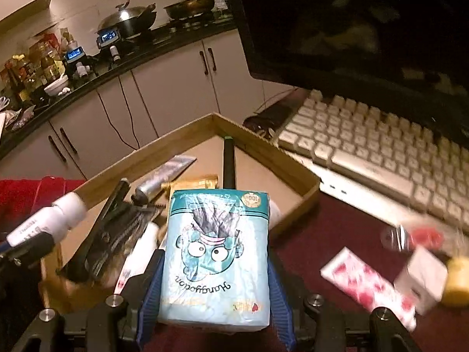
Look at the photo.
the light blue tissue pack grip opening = 5 centimetres
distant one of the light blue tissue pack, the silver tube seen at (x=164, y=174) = the silver tube
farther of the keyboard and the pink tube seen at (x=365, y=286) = the keyboard
